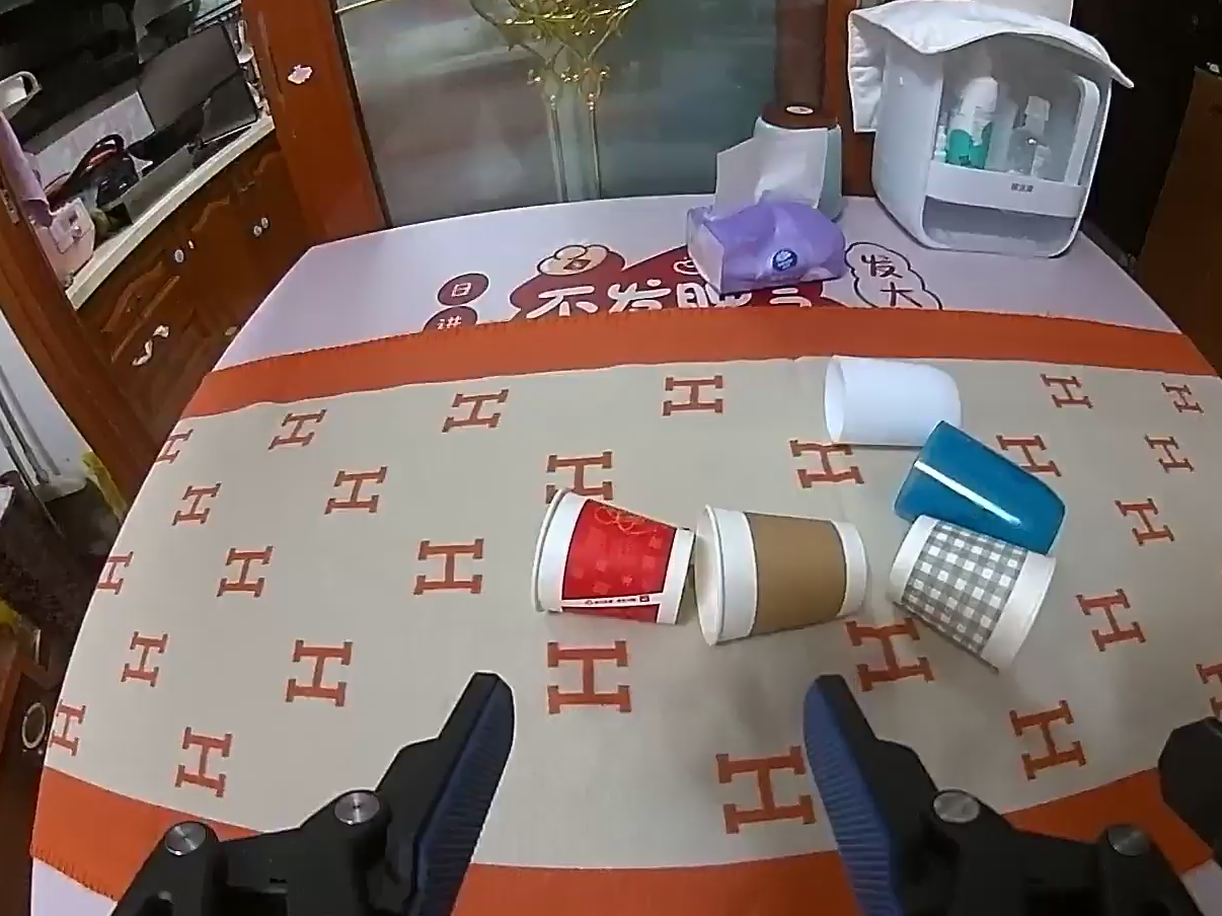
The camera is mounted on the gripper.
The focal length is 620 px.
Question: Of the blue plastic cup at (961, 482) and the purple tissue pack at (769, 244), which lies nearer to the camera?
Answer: blue plastic cup

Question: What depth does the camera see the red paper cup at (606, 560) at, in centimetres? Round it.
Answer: 33

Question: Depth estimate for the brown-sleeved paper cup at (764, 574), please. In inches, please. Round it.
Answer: 13

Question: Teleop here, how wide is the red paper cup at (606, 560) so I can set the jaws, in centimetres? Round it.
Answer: 8

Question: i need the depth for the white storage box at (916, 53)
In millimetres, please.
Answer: 482

